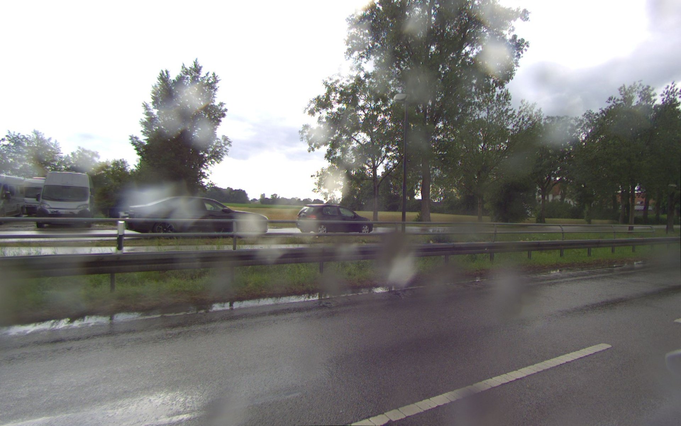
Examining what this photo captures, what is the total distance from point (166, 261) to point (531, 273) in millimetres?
8483

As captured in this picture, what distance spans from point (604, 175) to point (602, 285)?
31631 millimetres

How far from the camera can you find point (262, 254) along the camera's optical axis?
698cm

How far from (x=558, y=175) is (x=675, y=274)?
3365 cm

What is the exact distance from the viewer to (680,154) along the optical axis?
3558cm

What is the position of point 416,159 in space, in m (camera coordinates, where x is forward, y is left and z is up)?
(32.14, -6.76, 4.91)

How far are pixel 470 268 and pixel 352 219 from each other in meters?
3.49

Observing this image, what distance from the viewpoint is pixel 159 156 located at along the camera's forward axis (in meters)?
27.2

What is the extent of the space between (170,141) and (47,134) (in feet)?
118

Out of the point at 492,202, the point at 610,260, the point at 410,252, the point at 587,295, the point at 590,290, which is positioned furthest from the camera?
the point at 492,202

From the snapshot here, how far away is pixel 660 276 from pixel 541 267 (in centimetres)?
276

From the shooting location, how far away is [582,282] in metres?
7.91

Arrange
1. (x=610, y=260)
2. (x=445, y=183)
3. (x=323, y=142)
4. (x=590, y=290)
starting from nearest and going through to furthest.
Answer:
1. (x=590, y=290)
2. (x=610, y=260)
3. (x=323, y=142)
4. (x=445, y=183)

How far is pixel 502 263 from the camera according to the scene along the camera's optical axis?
33.5 feet

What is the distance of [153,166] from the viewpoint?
2870 cm

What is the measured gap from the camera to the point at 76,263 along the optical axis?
546cm

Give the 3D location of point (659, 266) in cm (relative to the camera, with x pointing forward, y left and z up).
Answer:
(1121, -1016, -155)

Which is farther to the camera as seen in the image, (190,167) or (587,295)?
(190,167)

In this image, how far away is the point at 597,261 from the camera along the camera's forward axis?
41.8 ft

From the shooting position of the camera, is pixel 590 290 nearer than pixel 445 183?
Yes

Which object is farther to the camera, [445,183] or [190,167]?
[445,183]

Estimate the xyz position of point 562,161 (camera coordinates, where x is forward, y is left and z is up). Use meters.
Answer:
(40.16, -25.17, 5.97)

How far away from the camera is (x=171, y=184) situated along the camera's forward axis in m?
30.2
